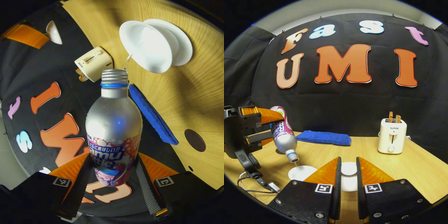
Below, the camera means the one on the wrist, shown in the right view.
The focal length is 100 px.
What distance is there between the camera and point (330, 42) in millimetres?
614

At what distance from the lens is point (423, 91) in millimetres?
447

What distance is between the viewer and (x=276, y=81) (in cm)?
81.3

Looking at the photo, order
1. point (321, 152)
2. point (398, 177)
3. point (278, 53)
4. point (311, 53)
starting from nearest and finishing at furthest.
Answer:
point (398, 177) → point (321, 152) → point (311, 53) → point (278, 53)

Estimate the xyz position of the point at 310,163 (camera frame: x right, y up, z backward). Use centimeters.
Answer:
(-11.3, -23.8, -35.5)

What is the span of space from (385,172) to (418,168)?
0.440 ft

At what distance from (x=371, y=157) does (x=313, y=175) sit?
38.3 cm

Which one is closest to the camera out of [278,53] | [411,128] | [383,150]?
[383,150]

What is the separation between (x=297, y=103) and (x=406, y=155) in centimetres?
83.4

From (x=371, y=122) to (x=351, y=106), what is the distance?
181 millimetres

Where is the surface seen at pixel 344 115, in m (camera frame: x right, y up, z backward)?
(0.056, -0.025, -0.678)

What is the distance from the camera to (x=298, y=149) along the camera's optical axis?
48.1 cm

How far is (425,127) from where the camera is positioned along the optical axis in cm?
47.2

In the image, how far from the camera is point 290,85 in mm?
767

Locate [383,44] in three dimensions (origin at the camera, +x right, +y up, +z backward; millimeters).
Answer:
(313, 545, -485)

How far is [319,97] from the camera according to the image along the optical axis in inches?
27.90

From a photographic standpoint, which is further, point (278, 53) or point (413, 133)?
point (278, 53)

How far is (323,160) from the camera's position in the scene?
385mm

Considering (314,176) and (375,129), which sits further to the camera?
(375,129)

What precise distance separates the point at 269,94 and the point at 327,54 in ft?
2.406

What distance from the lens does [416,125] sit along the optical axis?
19.91 inches

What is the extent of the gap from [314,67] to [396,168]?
84.7cm
